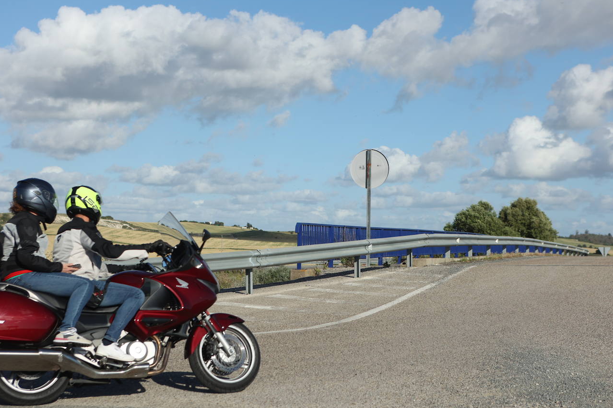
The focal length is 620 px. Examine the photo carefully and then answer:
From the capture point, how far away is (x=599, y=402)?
15.0ft

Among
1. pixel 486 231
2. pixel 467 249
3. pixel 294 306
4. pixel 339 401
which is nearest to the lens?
pixel 339 401

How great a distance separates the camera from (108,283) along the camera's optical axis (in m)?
4.85

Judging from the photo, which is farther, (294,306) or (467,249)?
(467,249)

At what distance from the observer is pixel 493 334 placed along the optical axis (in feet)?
23.8

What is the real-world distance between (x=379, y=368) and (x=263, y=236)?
43.8 ft

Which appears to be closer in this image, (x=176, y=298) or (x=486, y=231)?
(x=176, y=298)

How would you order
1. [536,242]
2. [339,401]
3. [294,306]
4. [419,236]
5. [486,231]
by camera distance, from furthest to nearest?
1. [486,231]
2. [536,242]
3. [419,236]
4. [294,306]
5. [339,401]

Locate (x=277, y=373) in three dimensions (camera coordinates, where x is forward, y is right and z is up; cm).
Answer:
(548, -26, -150)

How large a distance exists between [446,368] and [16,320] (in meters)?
3.58

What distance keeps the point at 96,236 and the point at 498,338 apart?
4504mm

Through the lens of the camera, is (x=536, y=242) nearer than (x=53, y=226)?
No

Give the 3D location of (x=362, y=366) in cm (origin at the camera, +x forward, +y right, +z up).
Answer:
(570, 51, -149)

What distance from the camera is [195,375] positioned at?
4857mm

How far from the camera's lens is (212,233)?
16.6 feet

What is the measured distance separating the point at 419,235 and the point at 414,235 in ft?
0.72

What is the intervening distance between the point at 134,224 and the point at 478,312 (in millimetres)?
5504

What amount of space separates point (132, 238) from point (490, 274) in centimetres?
964

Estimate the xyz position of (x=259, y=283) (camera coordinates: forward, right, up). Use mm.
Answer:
(15226, -1145, -1946)

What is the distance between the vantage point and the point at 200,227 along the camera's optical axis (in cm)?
529

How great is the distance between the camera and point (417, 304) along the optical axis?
31.8 ft

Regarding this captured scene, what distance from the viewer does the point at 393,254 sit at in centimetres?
1699

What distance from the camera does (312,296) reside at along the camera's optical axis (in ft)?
35.1
